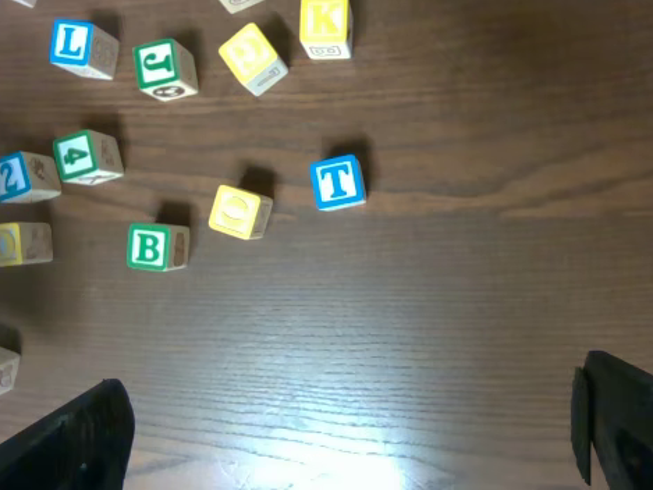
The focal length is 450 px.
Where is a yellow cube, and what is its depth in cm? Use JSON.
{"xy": [240, 212], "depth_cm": 29.7}
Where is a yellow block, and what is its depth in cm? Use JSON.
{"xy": [249, 53], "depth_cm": 29.2}
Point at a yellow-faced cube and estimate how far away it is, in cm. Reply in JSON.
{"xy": [20, 240], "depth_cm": 32.0}
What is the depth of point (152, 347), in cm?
34.0
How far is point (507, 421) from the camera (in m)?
0.30
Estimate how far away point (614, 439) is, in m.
0.08
